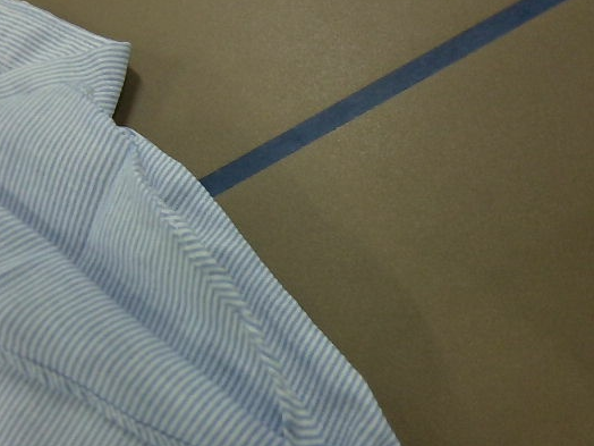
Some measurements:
Any idea how far the spot at pixel (306, 244) is from the spot at pixel (245, 55), in metres? Answer in a sentence.
=> It comes to 0.091 m.
Depth reading at the spot at pixel (245, 55), in metres? Tell me briefly.
=> Looks like 0.224 m.
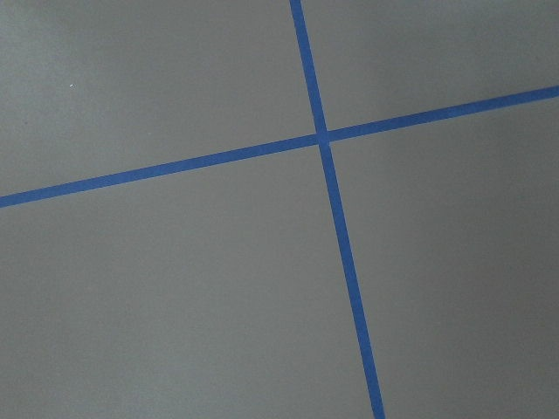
Any idea how far the spot at pixel (157, 313) is from the spot at pixel (85, 172), in metres? Answer in a sentence.
=> It comes to 0.145 m.
Depth reading at the spot at pixel (210, 335), in metres? Tell me briefly.
=> Looks like 0.364 m.
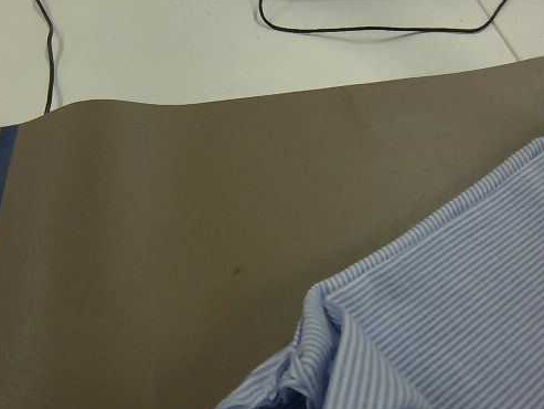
Any idea how far the spot at pixel (136, 190) is from the spot at pixel (266, 327), in metres? Answer in a sentence.
=> It comes to 0.102 m.
Depth reading at the spot at pixel (321, 150), in metres? Tell me briefly.
=> Looks like 0.281 m.
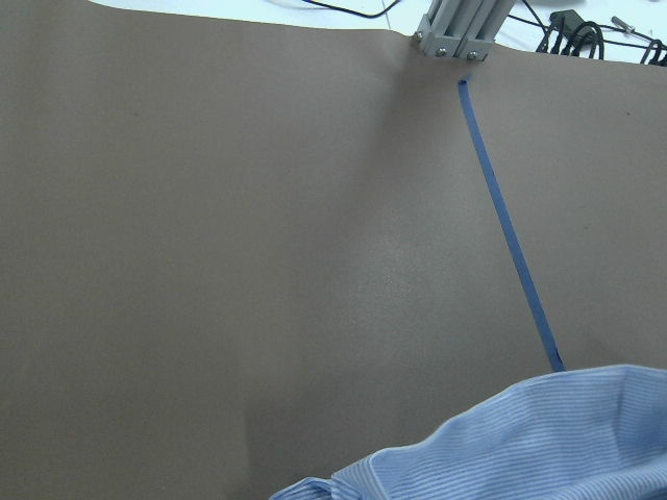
Any idea how far the spot at pixel (75, 351) is from the spot at pixel (104, 386), in metres? Answer in a sentence.
=> It comes to 0.027 m.
Depth reading at the spot at pixel (104, 386), in metres? Tell me briefly.
=> Looks like 0.263 m.
